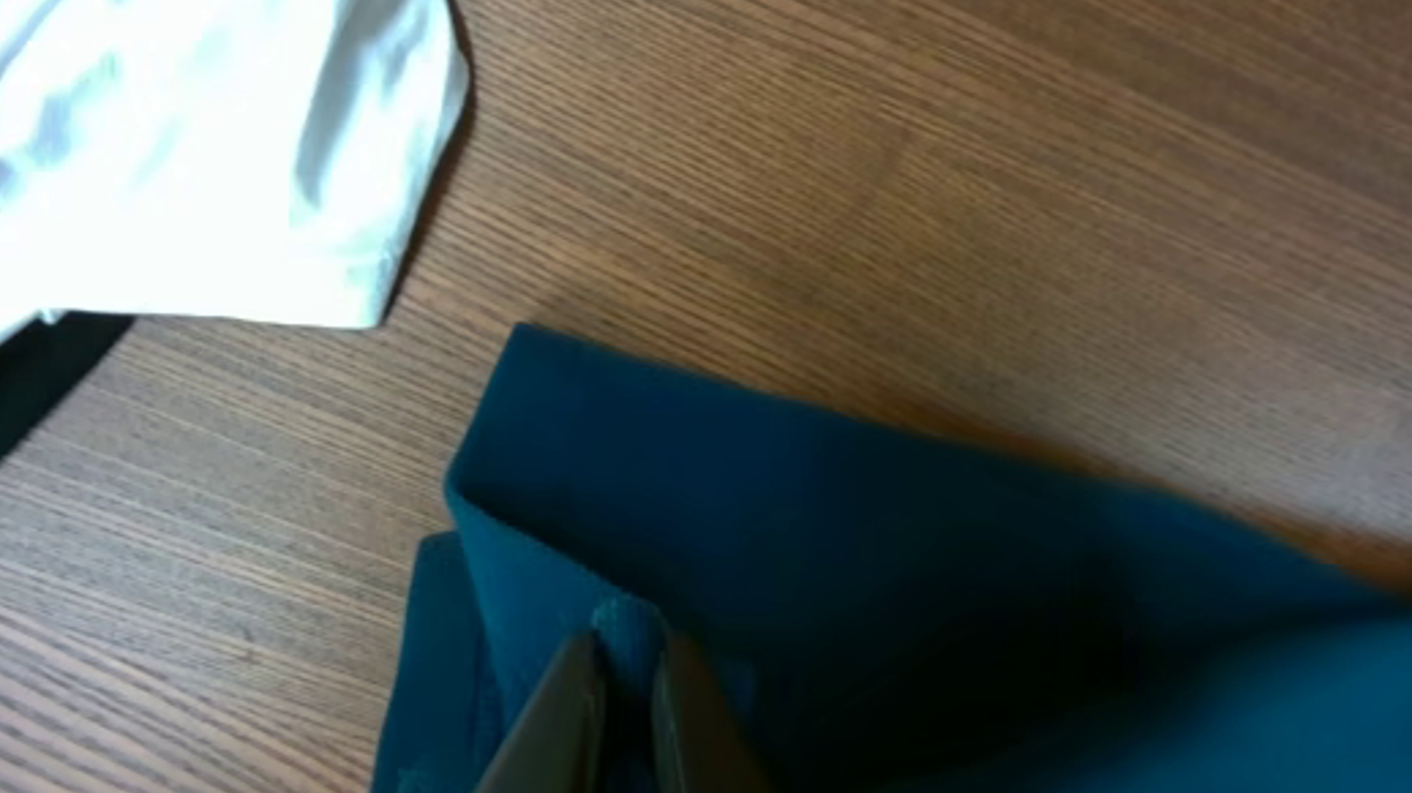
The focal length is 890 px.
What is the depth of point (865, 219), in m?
0.228
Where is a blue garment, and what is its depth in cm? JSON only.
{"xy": [1034, 658], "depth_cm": 24.1}
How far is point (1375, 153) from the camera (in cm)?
23.0
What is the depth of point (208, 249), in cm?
20.3
